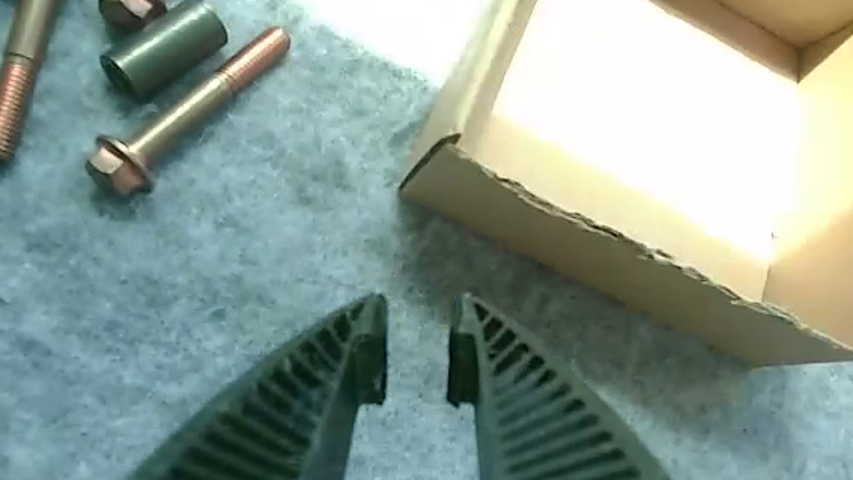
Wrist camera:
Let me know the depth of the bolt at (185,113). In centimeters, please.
19.8 centimeters
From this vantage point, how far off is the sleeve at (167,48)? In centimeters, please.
19.7 centimeters
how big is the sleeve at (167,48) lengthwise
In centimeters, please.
3.7 centimeters
